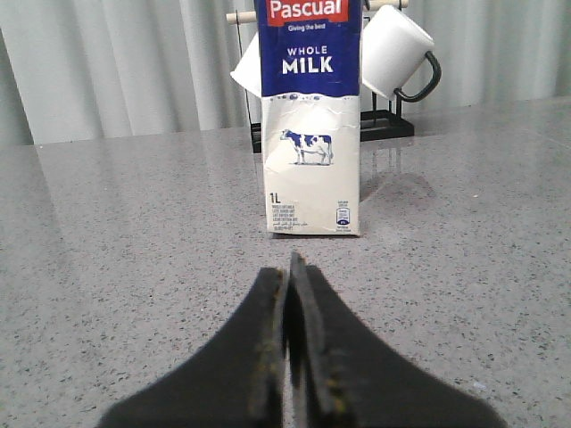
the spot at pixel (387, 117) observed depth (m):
0.691
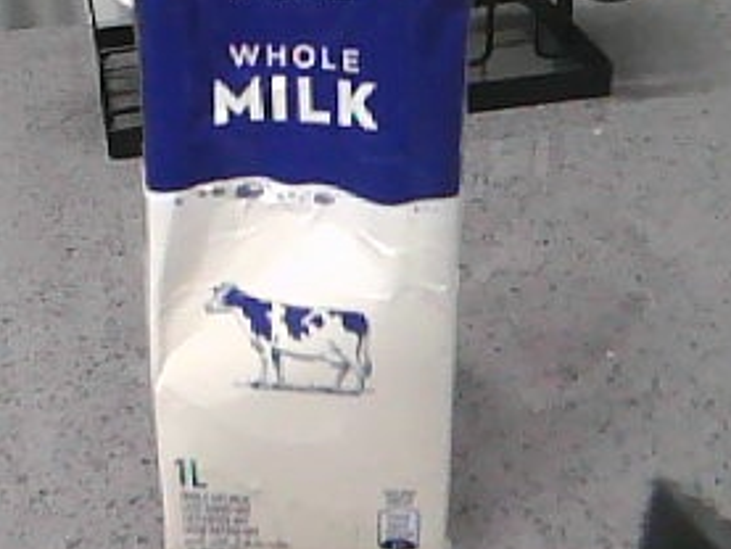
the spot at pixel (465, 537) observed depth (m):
0.351
